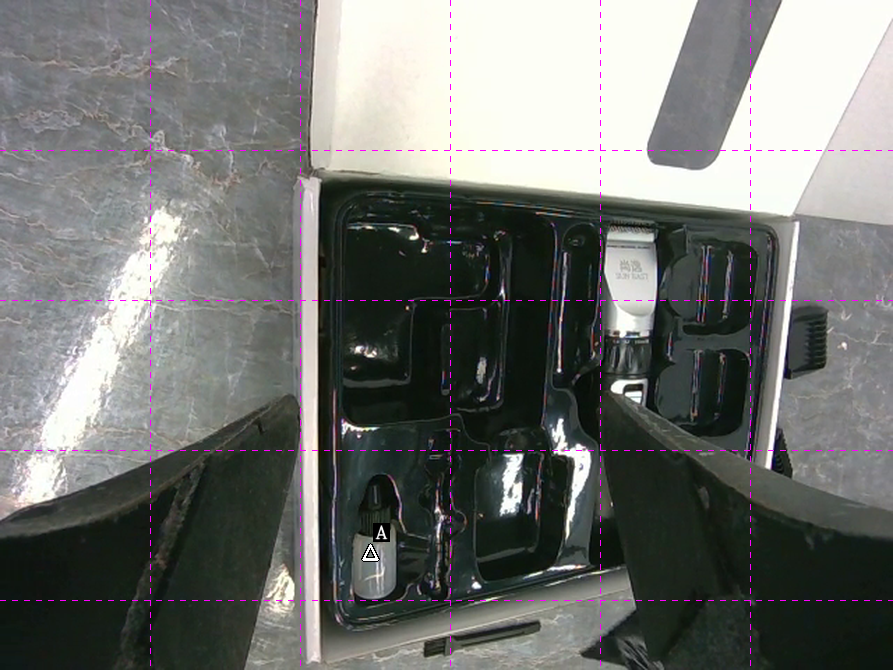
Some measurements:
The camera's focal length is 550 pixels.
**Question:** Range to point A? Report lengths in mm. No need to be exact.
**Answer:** 244 mm or so.

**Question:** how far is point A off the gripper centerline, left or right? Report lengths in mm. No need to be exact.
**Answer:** That's 36 mm left.

